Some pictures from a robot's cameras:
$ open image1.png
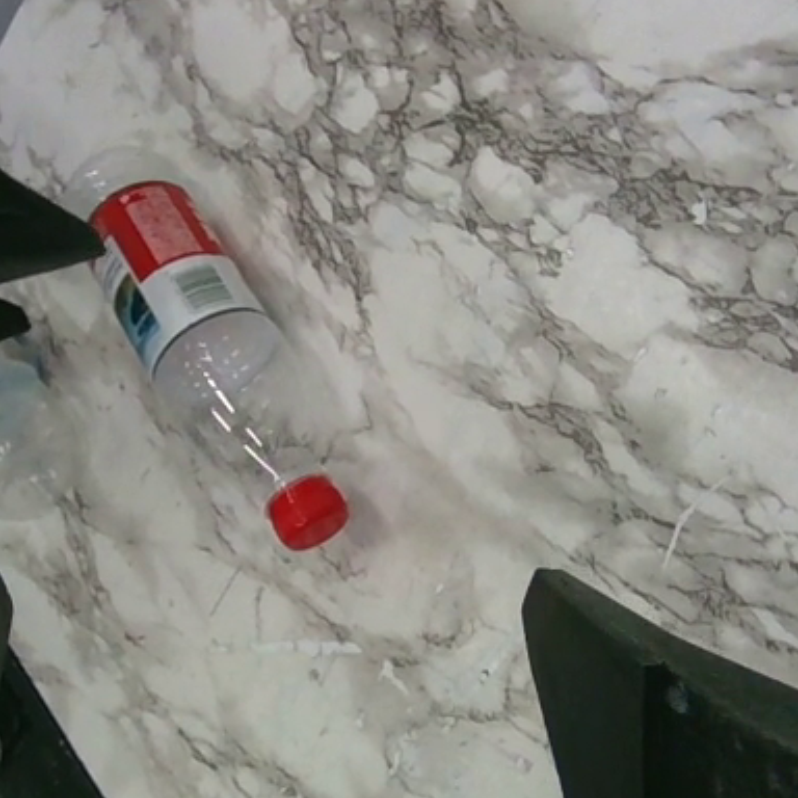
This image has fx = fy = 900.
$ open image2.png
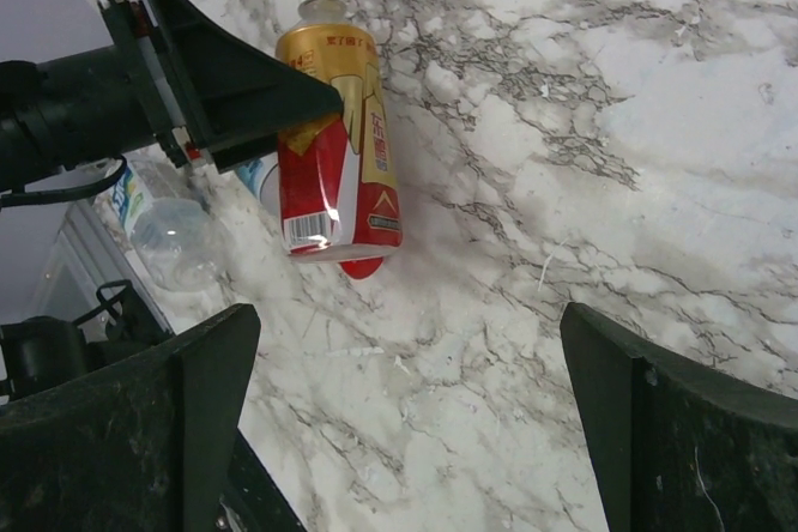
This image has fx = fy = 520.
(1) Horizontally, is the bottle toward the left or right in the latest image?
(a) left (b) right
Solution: (a) left
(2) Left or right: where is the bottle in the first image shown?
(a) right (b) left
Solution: (b) left
